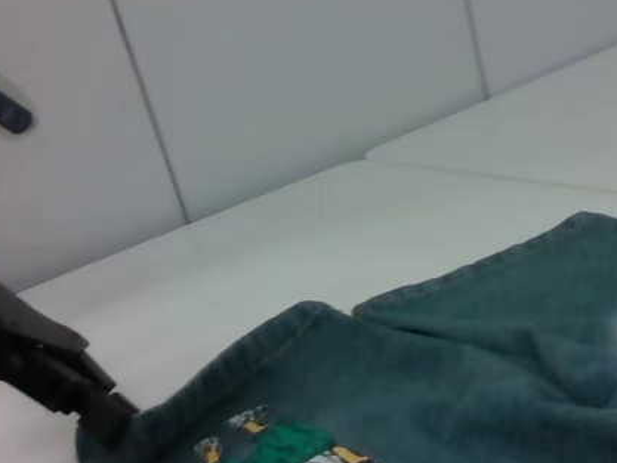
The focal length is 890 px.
Prompt: Depth of the point at column 64, row 136 from the viewer? (Unit: cm) Round it. Tell me briefly.
Response: Roughly 88 cm from the viewpoint.

Prompt: When you look at this picture and think about how far things are from the camera, which would you say is nearer, the point at column 373, row 298 or the point at column 210, row 173? Answer in a sentence.
Response: The point at column 373, row 298 is nearer the lens.

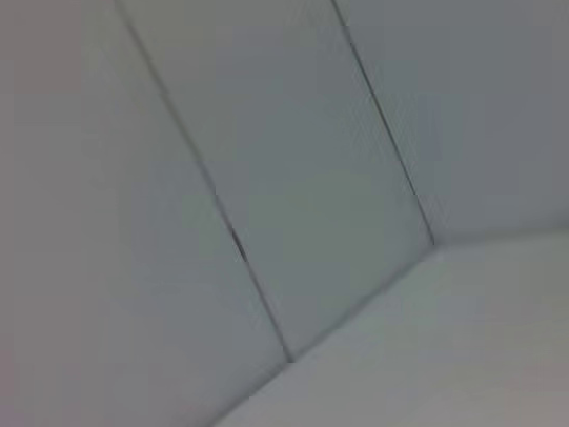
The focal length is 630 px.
Prompt: Depth of the point at column 359, row 44 from the viewer? (Unit: cm) Round it. Tell me briefly.
Response: Roughly 105 cm from the viewpoint.

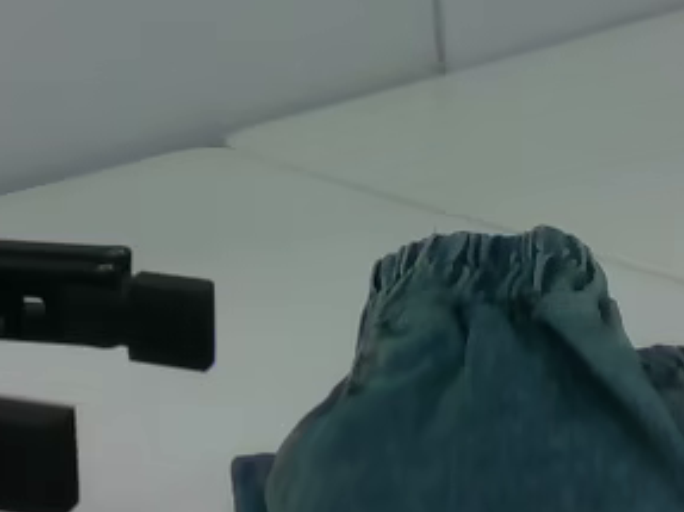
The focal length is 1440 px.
Prompt: Depth of the point at column 265, row 184 from the viewer? (Unit: cm) Round it. Tell me briefly.
Response: Roughly 82 cm from the viewpoint.

